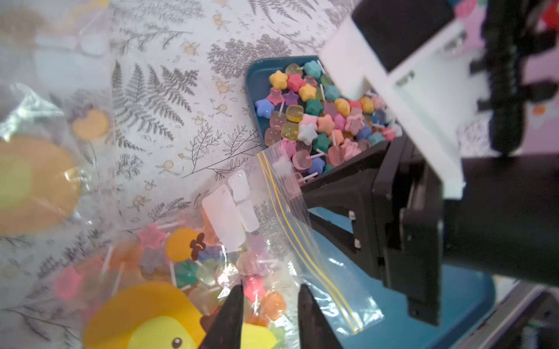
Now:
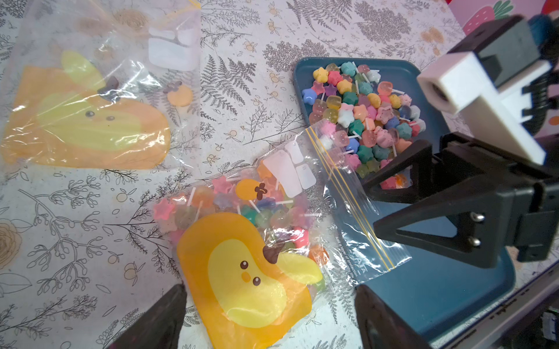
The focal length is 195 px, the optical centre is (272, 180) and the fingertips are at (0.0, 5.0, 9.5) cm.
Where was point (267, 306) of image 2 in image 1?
out of view
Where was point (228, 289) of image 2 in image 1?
out of view
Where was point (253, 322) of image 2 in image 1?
out of view
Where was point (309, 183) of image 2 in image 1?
[252, 226]
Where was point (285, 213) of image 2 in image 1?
[233, 263]
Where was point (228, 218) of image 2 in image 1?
[152, 291]
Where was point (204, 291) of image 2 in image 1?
out of view
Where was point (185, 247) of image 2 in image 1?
[94, 336]
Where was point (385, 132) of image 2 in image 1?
[354, 146]
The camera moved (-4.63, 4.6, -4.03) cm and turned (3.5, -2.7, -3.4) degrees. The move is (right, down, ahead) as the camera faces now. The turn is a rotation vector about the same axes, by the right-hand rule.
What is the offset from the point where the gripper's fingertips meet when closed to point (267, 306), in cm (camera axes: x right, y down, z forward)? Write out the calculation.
Match in image 1: out of view, so can't triangulate
Depth ≈ 17.4 cm
Right of the camera ≈ -0.5 cm
Down from the camera ≈ 10.5 cm
Offset = (right, down, depth) - fingertips = (-0.5, 10.5, 17.4) - (0.0, 5.0, 9.5) = (-0.5, 5.5, 7.9) cm
Between the fingers? no
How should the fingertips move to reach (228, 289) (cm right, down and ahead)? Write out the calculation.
Match in image 1: out of view, so can't triangulate
Depth ≈ 17.0 cm
Right of the camera ≈ -3.9 cm
Down from the camera ≈ 8.9 cm
Offset = (right, down, depth) - fingertips = (-3.9, 8.9, 17.0) - (0.0, 5.0, 9.5) = (-3.9, 3.9, 7.5) cm
Between the fingers? no
